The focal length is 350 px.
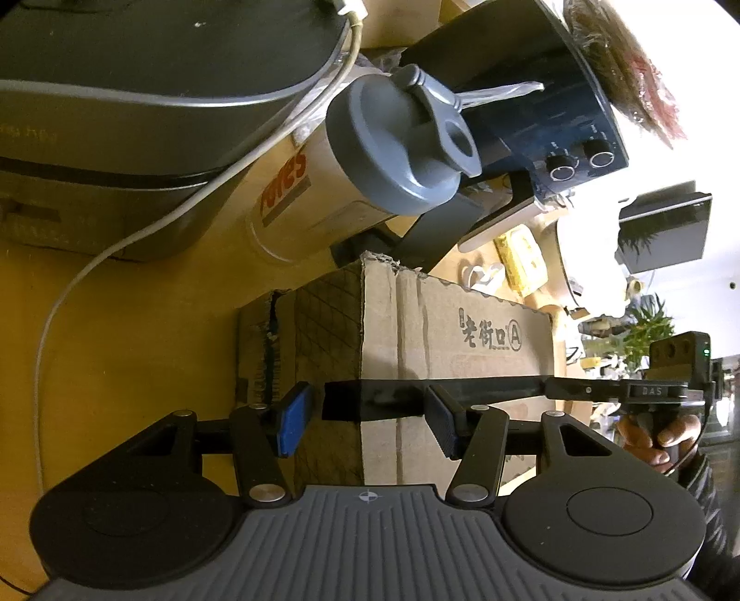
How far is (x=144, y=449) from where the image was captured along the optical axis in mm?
71

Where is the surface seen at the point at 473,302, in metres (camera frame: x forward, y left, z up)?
(0.183, -0.058, 0.006)

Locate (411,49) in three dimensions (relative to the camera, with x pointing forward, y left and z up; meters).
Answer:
(0.372, -0.062, 0.365)

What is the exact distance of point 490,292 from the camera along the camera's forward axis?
485mm

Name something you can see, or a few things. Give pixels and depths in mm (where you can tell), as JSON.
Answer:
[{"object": "white cable", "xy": [157, 226]}, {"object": "shaker bottle", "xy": [370, 162], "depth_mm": 156}, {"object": "brown cardboard box", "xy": [444, 333], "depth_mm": 163}, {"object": "grey appliance", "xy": [116, 139], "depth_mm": 75}]

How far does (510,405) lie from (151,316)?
26.0cm

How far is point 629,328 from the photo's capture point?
156.6 cm

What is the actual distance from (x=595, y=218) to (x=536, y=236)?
5.44 inches

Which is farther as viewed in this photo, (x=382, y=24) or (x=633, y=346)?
(x=633, y=346)

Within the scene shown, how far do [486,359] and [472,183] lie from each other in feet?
1.016

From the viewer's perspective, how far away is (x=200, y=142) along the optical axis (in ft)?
0.314

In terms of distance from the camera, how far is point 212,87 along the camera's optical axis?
7.8cm

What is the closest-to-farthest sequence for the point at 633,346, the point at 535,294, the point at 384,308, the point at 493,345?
the point at 384,308
the point at 493,345
the point at 535,294
the point at 633,346

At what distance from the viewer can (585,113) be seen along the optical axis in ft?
0.830

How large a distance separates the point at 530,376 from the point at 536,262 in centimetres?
41.3

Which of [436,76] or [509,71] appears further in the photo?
[436,76]

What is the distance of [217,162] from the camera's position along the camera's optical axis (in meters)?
0.115

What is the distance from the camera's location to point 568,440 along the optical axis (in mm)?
80
